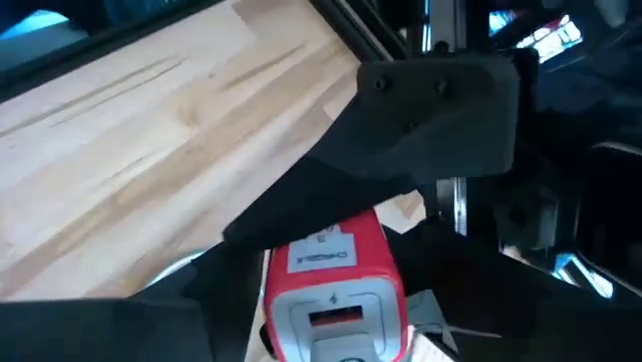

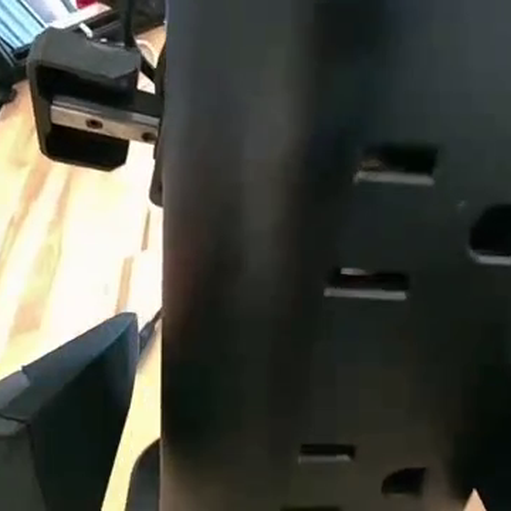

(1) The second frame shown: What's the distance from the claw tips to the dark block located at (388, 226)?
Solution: Approx. 6.0 cm.
